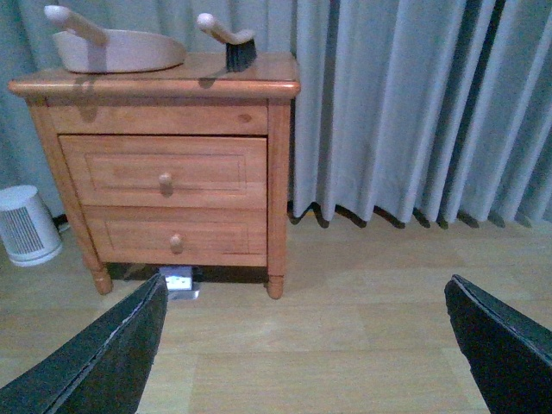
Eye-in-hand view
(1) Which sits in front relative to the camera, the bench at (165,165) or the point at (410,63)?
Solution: It's the bench at (165,165).
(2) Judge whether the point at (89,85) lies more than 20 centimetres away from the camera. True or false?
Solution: true
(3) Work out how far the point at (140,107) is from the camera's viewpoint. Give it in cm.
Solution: Around 59.4 centimetres.
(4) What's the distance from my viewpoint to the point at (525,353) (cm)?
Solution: 7.2 centimetres from the camera.
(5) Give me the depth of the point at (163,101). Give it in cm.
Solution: Maybe 59.2 centimetres.
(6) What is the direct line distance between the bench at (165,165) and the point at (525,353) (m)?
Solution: Best guess: 0.649 metres.
